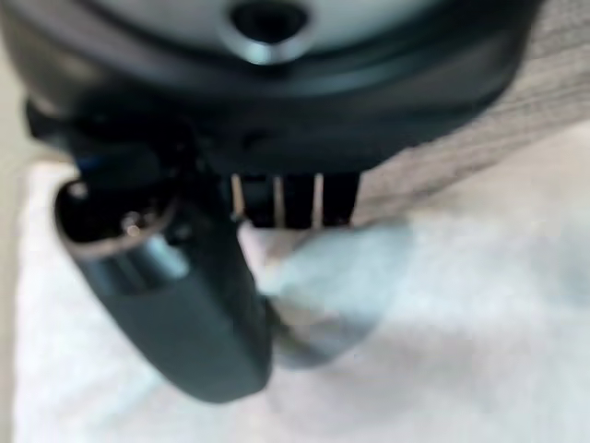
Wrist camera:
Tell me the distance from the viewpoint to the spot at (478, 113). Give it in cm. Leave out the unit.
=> 6.0
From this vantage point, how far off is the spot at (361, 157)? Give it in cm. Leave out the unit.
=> 6.8
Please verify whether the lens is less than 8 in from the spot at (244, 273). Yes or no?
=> yes
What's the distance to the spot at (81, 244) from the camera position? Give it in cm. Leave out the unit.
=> 6.4
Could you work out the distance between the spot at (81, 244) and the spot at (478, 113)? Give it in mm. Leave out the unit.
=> 93
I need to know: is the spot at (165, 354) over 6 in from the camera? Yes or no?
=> no
